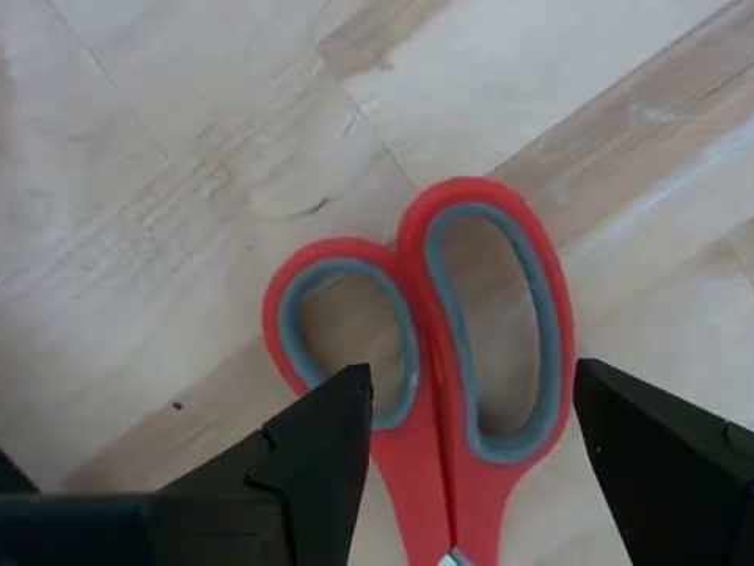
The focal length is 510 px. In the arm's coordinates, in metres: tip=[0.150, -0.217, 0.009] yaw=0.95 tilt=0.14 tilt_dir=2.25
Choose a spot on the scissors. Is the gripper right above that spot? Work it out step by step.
Scissors: pixel (453, 469)
Where the gripper would land: (466, 364)
Offset right in the image ≈ -0.003 m
Offset up in the image ≈ -0.027 m
Image right, in the arm's axes = (cos(yaw), sin(yaw)) = (cos(0.95), sin(0.95)) = (0.582, 0.813)
Image up, in the arm's axes = (-sin(yaw), cos(yaw)) = (-0.813, 0.582)
Move = offset right * image right + offset up * image up = -0.003 * (0.582, 0.813) + (-0.027) * (-0.813, 0.582) = (0.020, -0.018) m
New position = tip + move = (0.150, -0.217) + (0.020, -0.018) = (0.170, -0.235) m
Distance to move = sqrt(0.020^2 + (-0.018)^2) = 0.027 m
Lined up (within 0.02 m)? 0.027 >= 0.02, so no
